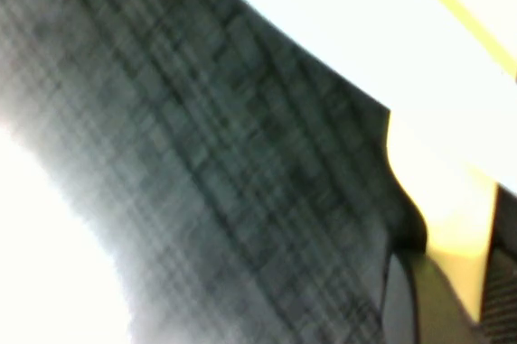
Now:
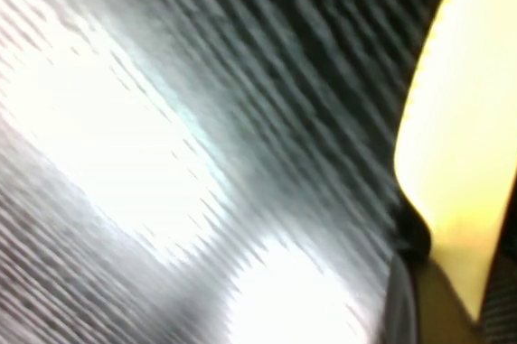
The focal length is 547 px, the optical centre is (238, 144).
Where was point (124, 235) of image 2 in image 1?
out of view
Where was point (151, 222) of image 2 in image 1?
out of view
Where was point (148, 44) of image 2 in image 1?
[76, 195]
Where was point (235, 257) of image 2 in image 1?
out of view
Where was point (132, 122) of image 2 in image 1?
[46, 265]
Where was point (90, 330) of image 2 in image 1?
out of view
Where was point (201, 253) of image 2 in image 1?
out of view
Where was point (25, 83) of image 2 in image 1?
out of view
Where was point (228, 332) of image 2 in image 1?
out of view
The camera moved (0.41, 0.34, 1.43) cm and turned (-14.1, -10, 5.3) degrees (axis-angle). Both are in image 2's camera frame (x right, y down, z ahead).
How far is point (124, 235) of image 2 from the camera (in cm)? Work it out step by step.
Match in image 1: out of view, so can't triangulate
Estimated depth ≈ 14.9 cm
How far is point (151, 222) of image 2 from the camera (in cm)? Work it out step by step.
Match in image 1: out of view, so can't triangulate
Estimated depth ≈ 14.4 cm
